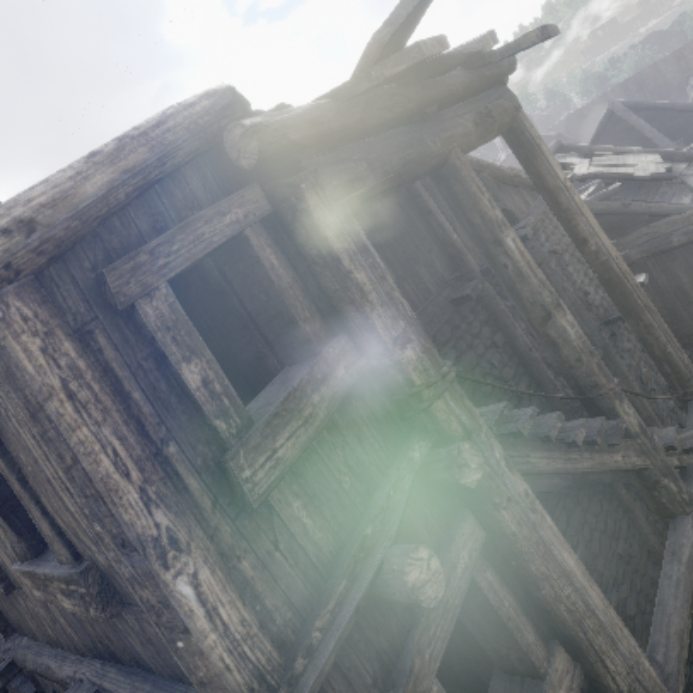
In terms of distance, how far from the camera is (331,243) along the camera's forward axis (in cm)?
391

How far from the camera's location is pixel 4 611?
5.88 m

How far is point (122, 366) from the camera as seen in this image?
115 inches

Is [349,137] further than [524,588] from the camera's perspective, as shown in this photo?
Yes

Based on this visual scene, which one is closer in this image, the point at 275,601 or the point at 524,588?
the point at 275,601

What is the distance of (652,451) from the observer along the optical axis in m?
6.09

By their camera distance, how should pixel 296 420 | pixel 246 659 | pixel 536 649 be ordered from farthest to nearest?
1. pixel 536 649
2. pixel 296 420
3. pixel 246 659

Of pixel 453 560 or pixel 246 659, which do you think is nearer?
pixel 246 659

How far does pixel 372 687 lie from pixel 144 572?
4.97 ft

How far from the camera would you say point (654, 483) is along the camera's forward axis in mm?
6168

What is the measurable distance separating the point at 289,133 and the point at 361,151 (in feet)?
3.12

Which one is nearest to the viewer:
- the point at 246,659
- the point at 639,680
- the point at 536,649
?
the point at 246,659

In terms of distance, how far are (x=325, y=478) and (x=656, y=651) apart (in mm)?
3685

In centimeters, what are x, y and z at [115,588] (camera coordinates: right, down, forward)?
(-121, 124, 307)

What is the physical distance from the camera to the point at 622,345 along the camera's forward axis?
11.9 meters

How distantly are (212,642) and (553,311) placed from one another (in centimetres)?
446

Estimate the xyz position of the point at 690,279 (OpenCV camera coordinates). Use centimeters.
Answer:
(924, -188, 1449)

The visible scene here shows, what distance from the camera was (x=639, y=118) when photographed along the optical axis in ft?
78.0

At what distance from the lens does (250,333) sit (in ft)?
17.3

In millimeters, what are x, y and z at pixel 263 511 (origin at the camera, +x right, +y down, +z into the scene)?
(-465, 899, 3221)

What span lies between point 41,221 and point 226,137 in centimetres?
131

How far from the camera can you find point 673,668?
16.3ft

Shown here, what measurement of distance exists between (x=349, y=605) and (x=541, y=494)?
6046mm
